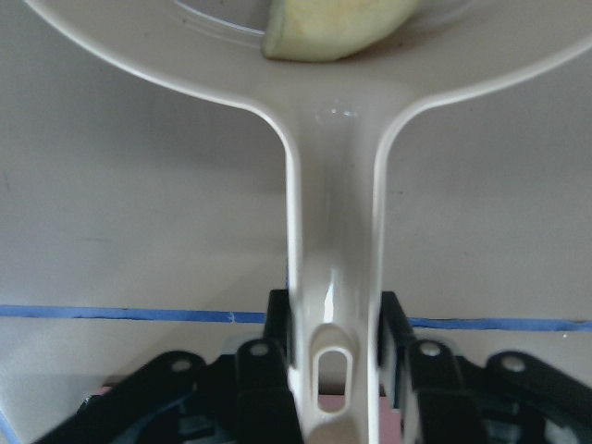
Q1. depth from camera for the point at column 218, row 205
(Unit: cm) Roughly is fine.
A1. Roughly 22 cm.

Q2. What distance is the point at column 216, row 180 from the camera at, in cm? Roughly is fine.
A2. That's 21 cm.

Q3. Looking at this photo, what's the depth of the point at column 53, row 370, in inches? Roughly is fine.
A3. It's about 11 in away.

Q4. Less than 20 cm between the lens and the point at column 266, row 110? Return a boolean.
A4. true

